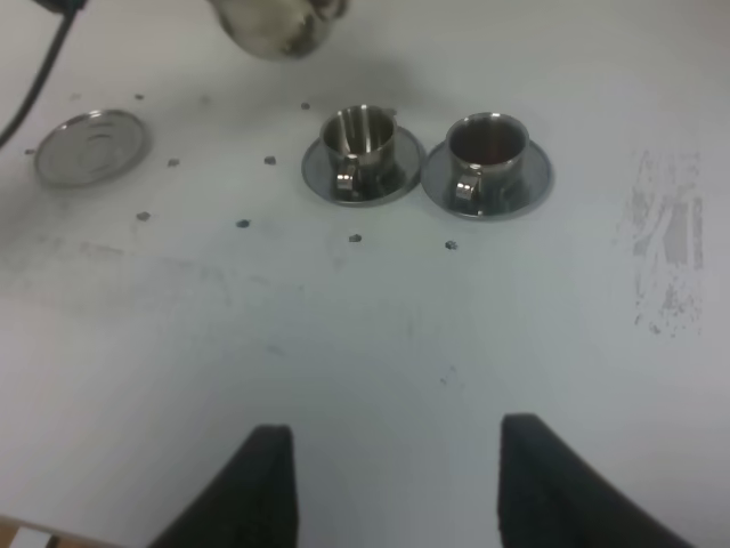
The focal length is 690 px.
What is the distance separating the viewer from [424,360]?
42.5cm

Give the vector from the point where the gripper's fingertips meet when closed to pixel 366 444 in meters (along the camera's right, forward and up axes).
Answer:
(-0.003, 0.273, -0.066)

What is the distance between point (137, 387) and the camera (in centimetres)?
43.6

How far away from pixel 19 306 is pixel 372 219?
255mm

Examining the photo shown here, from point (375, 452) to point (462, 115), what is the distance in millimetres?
307

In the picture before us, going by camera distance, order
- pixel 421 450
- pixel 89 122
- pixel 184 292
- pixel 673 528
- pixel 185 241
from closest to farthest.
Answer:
pixel 673 528, pixel 421 450, pixel 184 292, pixel 185 241, pixel 89 122

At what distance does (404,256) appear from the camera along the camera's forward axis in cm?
48.2

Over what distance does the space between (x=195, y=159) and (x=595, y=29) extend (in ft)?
1.236

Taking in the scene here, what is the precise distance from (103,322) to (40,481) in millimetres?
112

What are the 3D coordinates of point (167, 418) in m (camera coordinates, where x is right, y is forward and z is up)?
(-0.120, 0.419, -0.086)

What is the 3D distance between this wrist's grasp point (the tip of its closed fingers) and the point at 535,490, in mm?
32

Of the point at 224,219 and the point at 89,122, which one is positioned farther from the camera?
the point at 89,122

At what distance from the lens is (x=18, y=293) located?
498mm

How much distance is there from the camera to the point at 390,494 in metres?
0.373

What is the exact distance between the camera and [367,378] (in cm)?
42.1

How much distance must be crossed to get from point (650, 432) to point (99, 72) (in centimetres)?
57.9

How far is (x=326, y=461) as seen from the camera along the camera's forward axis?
1.275 ft

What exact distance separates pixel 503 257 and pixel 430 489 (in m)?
0.171

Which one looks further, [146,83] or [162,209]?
[146,83]

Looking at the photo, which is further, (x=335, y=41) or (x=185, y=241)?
(x=335, y=41)

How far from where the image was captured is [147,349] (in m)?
0.454

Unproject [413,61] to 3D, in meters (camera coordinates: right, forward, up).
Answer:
(0.042, 0.635, 0.195)

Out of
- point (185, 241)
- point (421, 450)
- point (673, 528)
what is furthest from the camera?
point (185, 241)

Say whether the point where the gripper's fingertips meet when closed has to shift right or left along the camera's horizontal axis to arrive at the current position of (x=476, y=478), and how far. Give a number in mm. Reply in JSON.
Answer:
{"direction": "right", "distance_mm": 55}

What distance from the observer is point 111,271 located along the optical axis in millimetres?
503

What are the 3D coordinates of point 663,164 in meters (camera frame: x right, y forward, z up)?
(0.216, 0.513, 0.081)

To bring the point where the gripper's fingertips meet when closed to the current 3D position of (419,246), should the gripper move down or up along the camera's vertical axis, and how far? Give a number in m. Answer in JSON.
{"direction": "up", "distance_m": 0.051}
